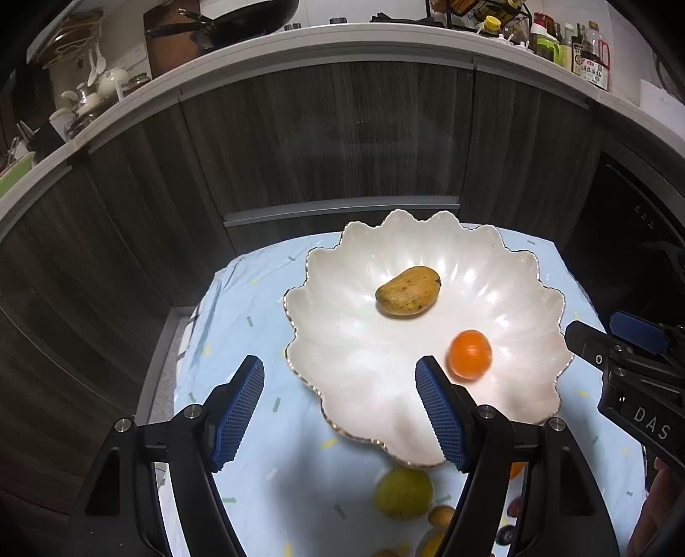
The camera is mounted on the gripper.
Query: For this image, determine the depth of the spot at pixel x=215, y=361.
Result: Approximately 266 millimeters.
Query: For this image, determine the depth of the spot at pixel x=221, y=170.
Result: Approximately 493 millimeters.
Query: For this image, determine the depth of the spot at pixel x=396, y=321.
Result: Approximately 282 millimeters.
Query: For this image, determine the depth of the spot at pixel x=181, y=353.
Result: Approximately 283 millimeters.
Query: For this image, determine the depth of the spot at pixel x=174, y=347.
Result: Approximately 837 millimeters.
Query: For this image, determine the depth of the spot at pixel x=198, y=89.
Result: Approximately 343 millimeters.
